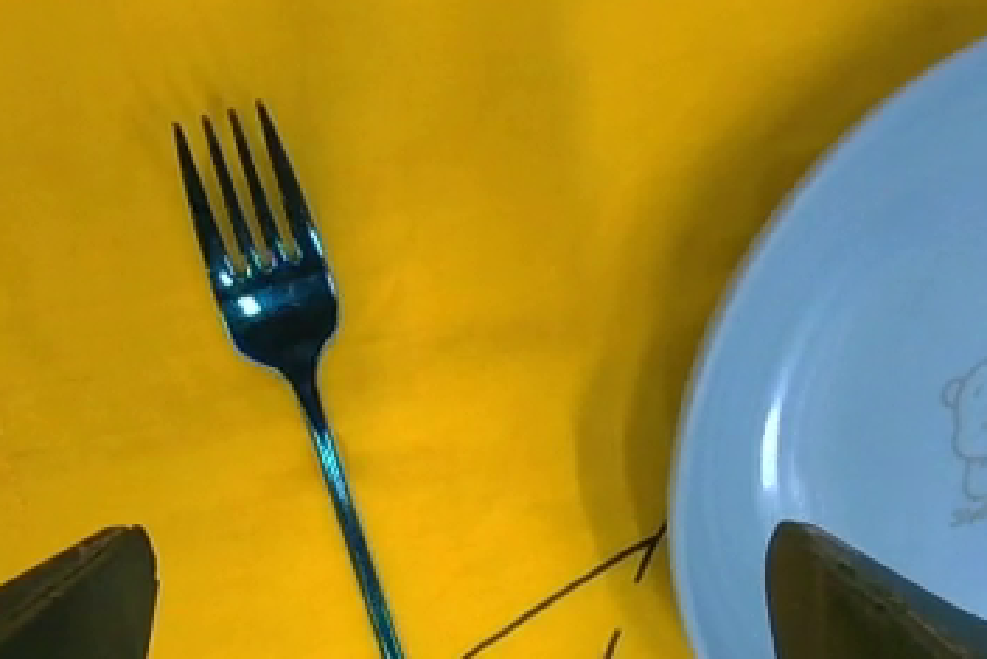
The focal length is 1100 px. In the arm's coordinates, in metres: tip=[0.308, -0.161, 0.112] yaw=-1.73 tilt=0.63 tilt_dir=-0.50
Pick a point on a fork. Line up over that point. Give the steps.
Fork: pixel (276, 284)
Going straight down, the gripper lands at: (357, 390)
Gap right in the picture ≈ -0.017 m
Gap up in the picture ≈ 0.024 m
Picture right, in the arm's axes = (cos(yaw), sin(yaw)) = (cos(-1.73), sin(-1.73)) = (-0.159, -0.987)
Picture up, in the arm's axes = (-sin(yaw), cos(yaw)) = (0.987, -0.159)
Move = gap right × picture right + gap up × picture up = -0.017 × (-0.159, -0.987) + 0.024 × (0.987, -0.159) = (0.026, 0.013) m
Goal = tip + move = (0.308, -0.161) + (0.026, 0.013) = (0.334, -0.148) m
Distance to move = √(0.026² + 0.013²) = 0.029 m
Lined up before the move (within 0.02 m)? 0.029 ≥ 0.02, so no
